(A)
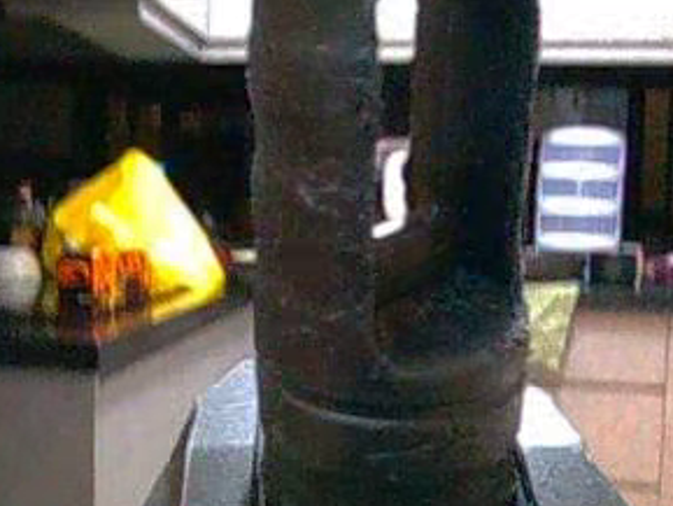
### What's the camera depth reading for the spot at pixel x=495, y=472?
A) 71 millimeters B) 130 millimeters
A

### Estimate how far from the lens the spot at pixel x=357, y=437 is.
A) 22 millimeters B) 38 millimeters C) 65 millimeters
C

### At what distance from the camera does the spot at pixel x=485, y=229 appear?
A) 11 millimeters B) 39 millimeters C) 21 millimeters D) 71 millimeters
D

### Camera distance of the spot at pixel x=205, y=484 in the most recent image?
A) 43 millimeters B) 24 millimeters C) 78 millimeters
C

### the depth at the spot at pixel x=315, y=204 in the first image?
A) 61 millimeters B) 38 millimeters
A

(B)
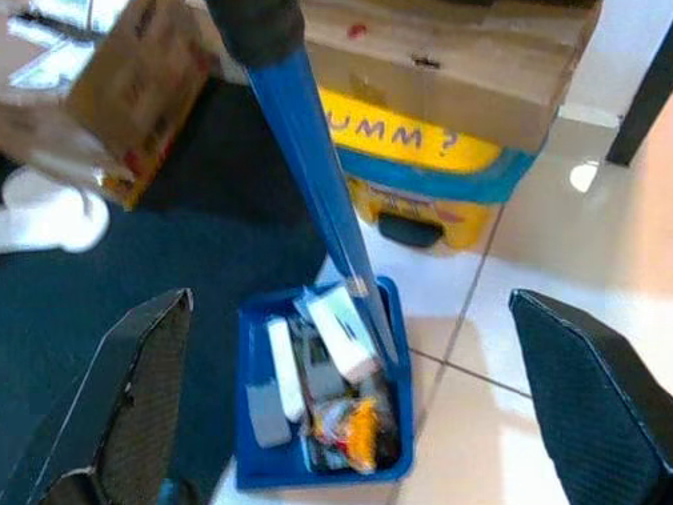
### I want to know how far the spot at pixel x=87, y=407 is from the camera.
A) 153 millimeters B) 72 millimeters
B

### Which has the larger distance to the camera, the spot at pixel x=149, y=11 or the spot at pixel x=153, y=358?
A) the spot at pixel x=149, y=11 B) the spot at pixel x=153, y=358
A

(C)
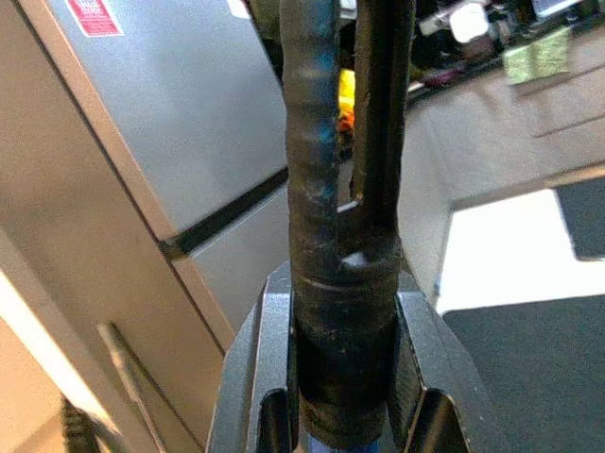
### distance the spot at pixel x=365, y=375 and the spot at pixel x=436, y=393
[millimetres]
15 millimeters

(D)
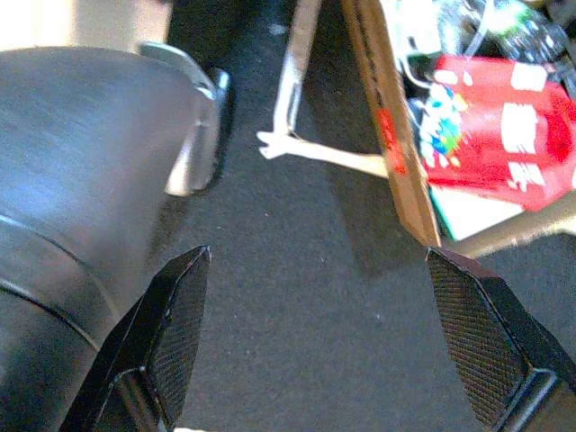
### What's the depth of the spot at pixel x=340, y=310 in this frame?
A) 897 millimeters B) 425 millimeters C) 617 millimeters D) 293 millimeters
C

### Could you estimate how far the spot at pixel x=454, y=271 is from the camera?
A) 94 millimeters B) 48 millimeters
A

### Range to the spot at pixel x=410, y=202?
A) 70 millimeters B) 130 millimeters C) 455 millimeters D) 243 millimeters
C

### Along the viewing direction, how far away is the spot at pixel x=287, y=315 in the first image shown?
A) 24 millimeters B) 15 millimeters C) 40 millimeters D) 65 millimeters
D

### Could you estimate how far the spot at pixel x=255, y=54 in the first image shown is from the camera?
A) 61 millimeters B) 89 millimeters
A

